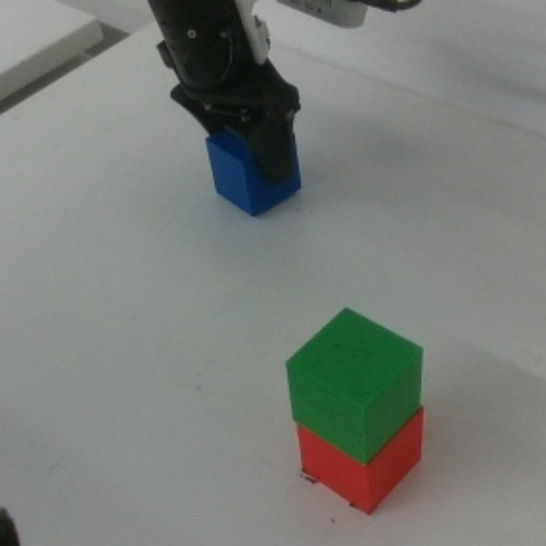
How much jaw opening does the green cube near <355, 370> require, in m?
about 0.07 m
